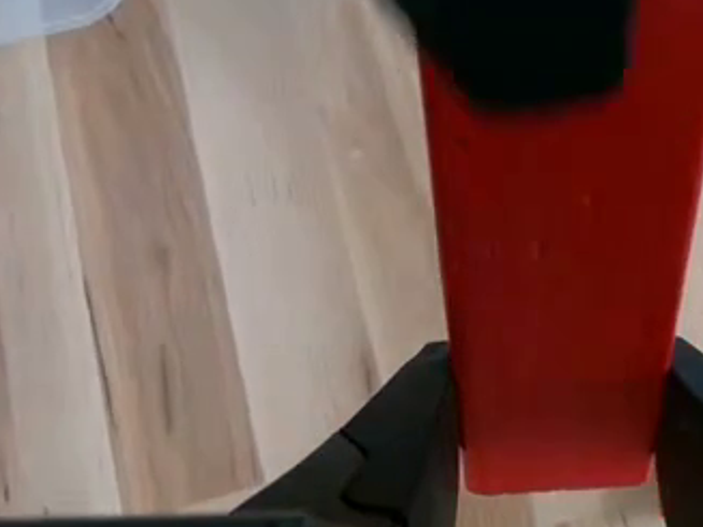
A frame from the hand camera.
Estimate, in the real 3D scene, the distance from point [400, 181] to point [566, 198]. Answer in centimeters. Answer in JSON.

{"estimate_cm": 19}

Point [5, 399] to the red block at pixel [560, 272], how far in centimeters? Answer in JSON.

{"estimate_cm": 22}

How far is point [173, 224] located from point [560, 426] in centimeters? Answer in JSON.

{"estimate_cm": 19}

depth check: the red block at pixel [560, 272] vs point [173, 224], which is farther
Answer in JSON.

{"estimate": "point [173, 224]"}

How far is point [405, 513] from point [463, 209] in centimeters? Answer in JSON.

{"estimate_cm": 3}

